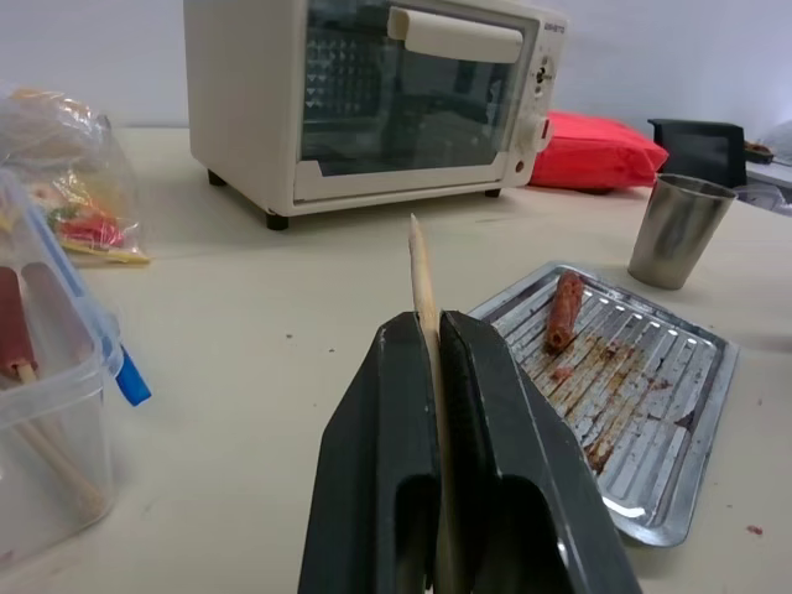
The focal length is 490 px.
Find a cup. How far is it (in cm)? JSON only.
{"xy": [686, 209], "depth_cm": 38.5}
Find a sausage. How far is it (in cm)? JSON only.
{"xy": [567, 300], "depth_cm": 33.2}
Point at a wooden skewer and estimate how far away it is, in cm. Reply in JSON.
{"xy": [449, 562], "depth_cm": 6.6}
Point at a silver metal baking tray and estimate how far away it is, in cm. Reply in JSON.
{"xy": [639, 383], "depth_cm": 27.5}
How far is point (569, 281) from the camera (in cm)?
36.0
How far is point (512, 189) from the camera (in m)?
0.624
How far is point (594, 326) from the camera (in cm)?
32.4
